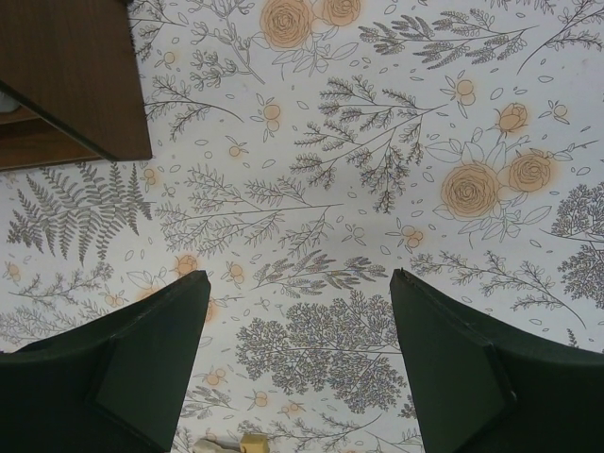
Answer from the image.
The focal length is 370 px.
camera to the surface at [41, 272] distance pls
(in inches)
13.7
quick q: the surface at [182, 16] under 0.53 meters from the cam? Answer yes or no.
Yes.
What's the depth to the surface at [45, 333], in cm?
35.9
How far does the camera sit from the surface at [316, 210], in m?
0.289
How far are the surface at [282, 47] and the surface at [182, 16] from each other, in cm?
8.4
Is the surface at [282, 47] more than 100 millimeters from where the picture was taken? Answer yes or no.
Yes.
